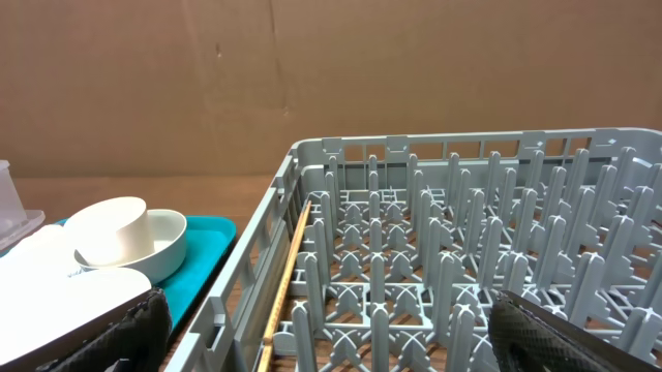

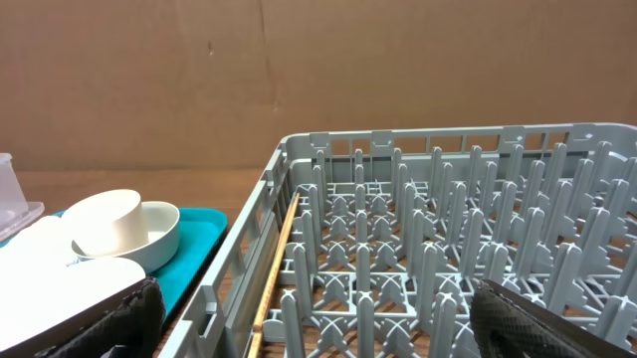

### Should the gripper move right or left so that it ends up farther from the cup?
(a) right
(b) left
a

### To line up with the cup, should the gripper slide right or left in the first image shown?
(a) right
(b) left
b

